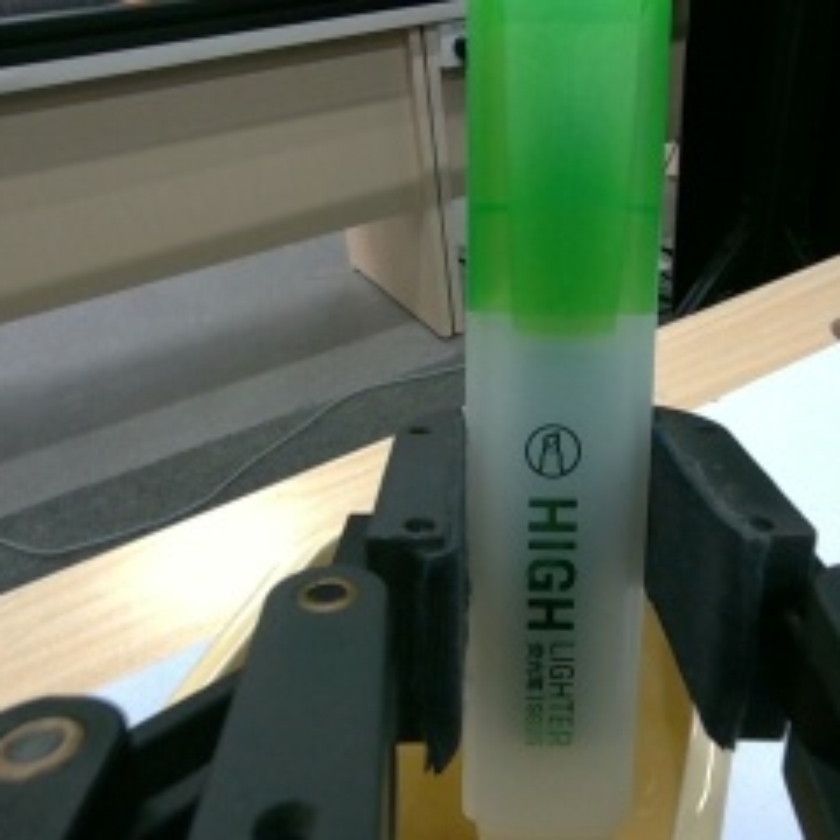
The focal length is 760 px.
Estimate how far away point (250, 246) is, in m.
1.576
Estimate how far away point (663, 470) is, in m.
0.090
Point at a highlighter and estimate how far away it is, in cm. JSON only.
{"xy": [568, 57], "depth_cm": 7.8}
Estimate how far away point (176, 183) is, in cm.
144.8
